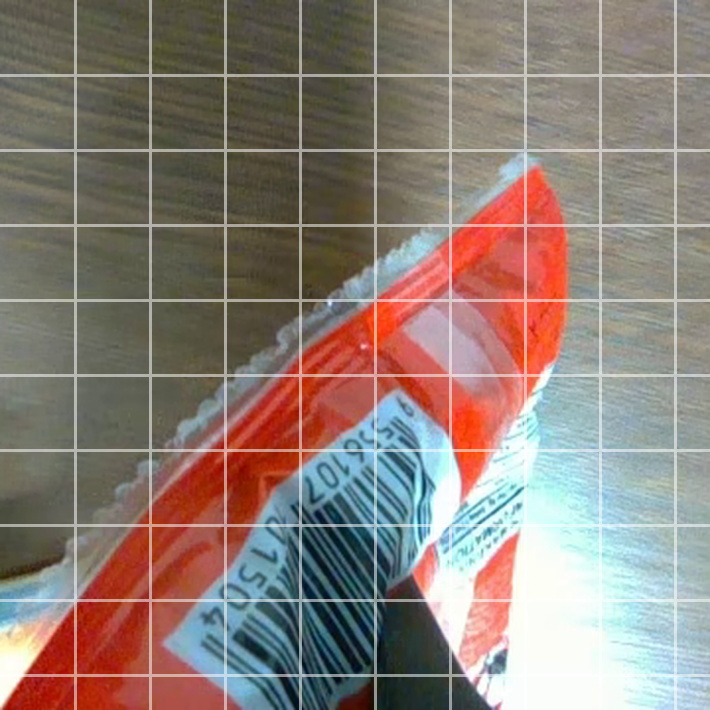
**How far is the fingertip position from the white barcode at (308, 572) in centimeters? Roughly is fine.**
2 cm

